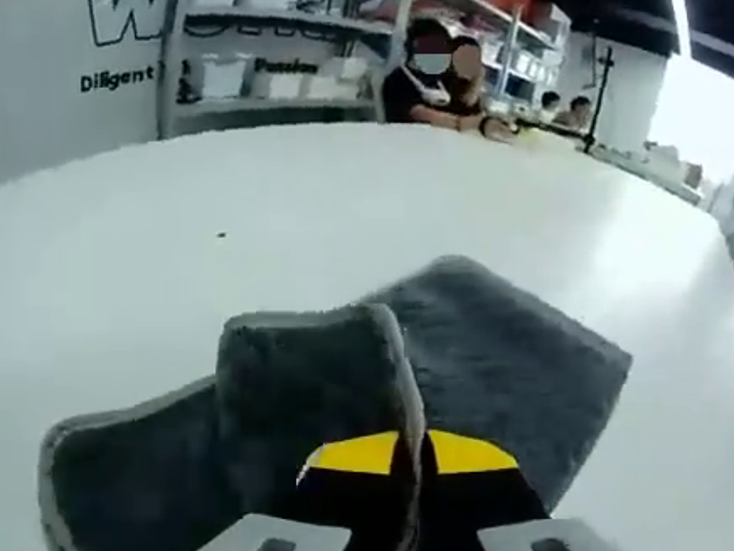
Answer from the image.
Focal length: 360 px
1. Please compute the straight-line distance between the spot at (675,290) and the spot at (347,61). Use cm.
229.5 centimetres.
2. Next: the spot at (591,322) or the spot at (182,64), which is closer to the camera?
The spot at (591,322).
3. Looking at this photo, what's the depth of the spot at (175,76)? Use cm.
142.4 centimetres.
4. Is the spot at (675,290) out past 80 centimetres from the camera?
No.
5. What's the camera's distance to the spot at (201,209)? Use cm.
40.7 centimetres.
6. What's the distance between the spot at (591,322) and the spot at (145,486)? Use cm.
37.6 centimetres.
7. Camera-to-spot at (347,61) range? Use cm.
206.7 centimetres.
